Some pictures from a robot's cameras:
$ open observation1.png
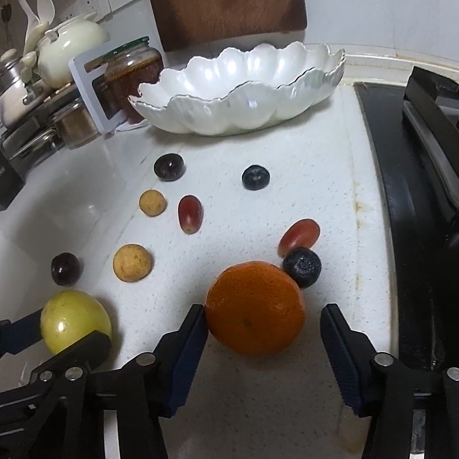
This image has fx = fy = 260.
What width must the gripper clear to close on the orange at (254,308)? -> 4.2 centimetres.
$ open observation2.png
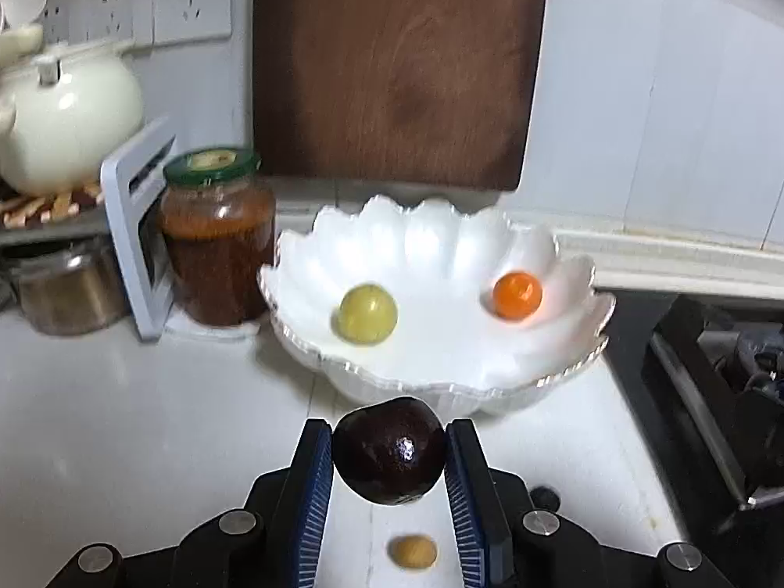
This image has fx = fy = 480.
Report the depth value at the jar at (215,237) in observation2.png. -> 35.2 centimetres.
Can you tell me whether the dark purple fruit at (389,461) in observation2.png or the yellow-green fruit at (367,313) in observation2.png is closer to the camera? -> The dark purple fruit.
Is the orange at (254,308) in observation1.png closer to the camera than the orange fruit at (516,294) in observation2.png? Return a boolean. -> True
